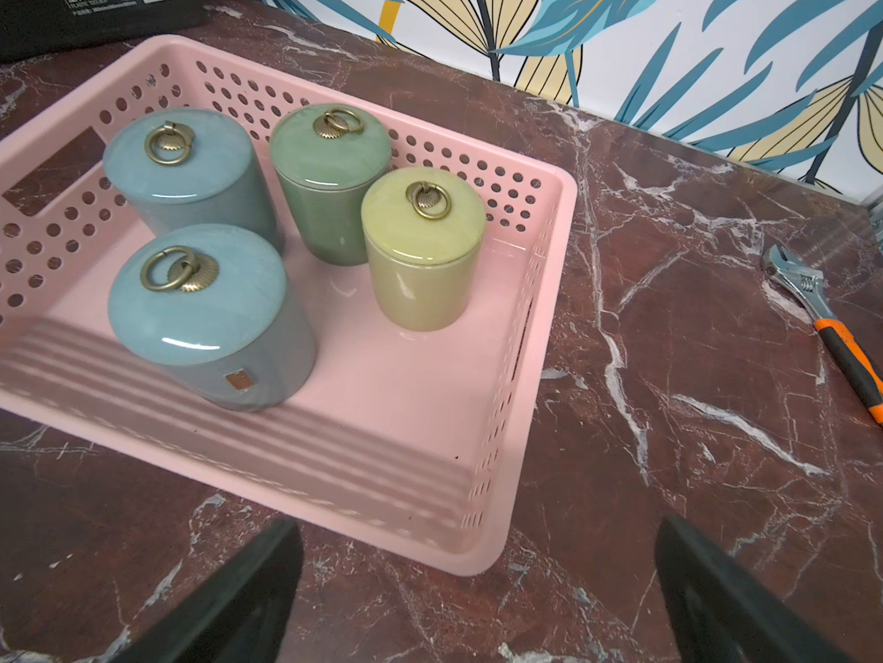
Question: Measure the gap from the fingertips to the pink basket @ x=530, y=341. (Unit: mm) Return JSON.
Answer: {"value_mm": 132}

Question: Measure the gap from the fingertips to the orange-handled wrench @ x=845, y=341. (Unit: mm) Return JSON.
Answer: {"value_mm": 424}

